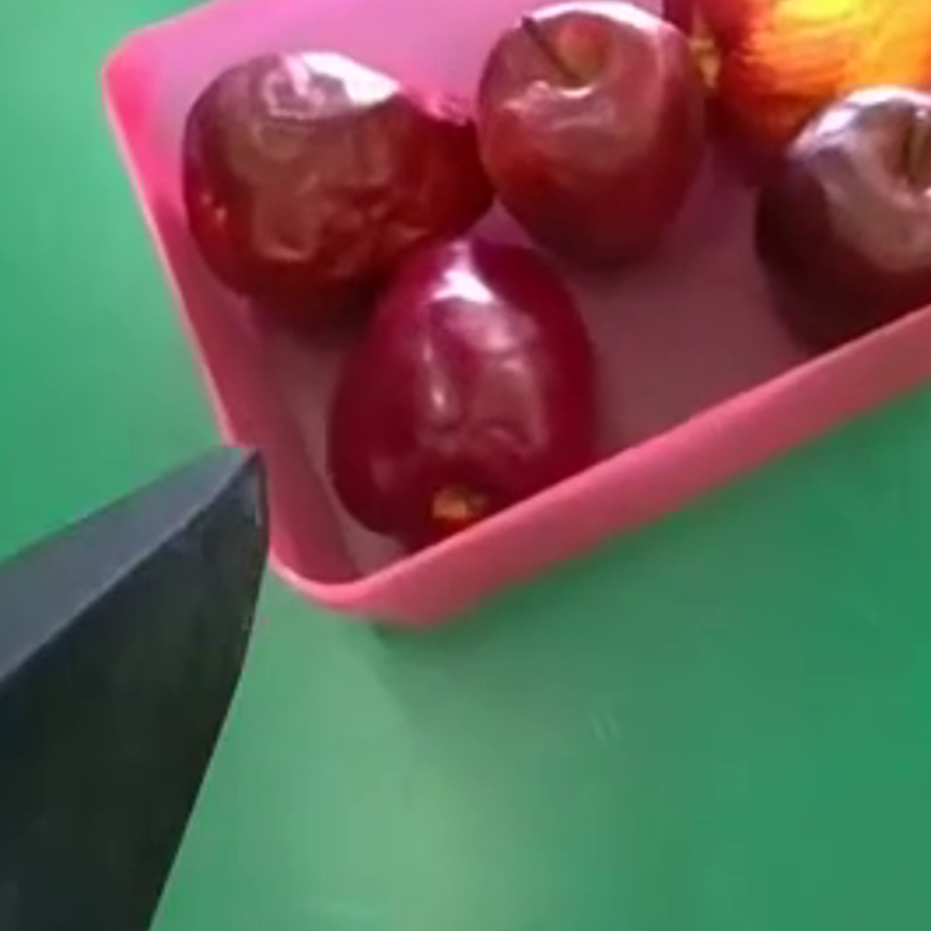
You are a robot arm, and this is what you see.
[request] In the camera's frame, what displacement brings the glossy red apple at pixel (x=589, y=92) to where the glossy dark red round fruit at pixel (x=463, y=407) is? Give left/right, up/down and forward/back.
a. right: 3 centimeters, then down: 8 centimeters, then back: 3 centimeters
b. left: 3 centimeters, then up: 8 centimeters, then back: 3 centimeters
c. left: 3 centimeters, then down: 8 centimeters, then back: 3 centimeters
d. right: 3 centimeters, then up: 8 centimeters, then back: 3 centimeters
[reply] c
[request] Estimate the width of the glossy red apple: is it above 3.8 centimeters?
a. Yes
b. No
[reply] a
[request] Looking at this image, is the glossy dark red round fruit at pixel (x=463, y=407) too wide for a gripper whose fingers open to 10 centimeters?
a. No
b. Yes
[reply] a
